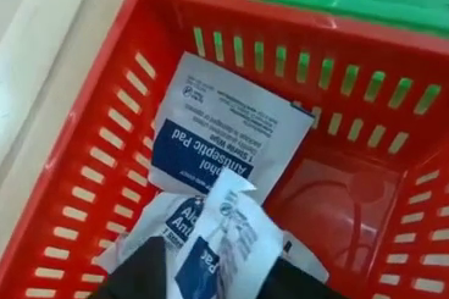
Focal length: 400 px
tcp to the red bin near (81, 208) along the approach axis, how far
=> 26 mm
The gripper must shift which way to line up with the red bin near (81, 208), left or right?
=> left
